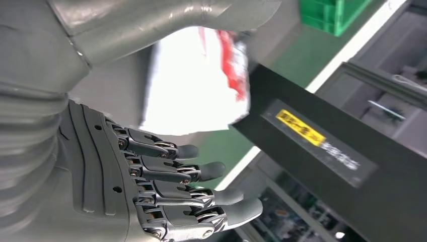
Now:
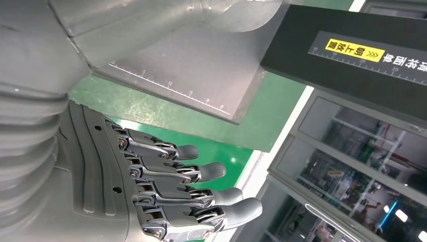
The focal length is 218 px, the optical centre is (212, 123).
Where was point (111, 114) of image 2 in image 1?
hidden
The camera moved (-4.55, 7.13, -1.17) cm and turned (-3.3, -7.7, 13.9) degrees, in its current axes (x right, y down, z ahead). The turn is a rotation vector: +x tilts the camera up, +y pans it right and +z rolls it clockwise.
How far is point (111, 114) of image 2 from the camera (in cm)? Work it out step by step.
In image 1: hidden, so can't triangulate
Depth ≈ 35.9 cm
